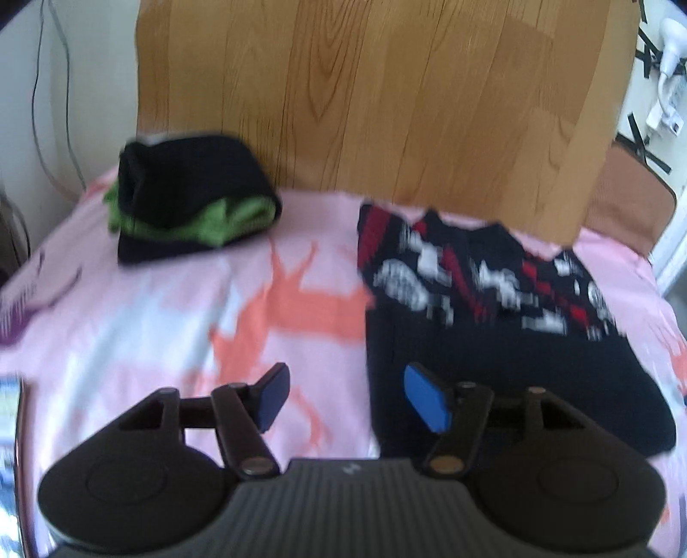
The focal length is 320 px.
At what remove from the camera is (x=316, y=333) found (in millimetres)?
248

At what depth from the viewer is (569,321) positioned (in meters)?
0.281

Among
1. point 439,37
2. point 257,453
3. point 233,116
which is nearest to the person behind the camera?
point 257,453

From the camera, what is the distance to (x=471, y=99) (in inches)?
14.17

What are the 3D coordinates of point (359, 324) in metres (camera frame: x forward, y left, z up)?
(0.264, -0.008, -0.025)

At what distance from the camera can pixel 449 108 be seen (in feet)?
1.220

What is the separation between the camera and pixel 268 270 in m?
0.291

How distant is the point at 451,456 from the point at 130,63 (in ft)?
2.015

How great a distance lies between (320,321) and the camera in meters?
0.258

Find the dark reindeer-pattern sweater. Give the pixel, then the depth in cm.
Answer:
[493, 326], 24.6 cm

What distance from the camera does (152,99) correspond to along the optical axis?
33.5 centimetres

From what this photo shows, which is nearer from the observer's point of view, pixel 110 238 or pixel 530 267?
pixel 110 238

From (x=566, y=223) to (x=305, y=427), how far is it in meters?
0.542

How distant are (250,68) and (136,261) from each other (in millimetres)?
282

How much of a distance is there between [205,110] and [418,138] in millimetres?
301

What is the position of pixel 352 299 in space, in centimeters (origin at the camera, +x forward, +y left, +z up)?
(28.4, -0.2, -0.6)

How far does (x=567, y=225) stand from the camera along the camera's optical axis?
47.2 centimetres

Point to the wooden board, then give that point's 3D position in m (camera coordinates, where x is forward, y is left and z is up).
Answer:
(385, 99), at (0.368, -0.047, 0.256)

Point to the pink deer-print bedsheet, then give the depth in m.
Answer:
(150,322), 0.219 m

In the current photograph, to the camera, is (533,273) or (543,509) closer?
(543,509)
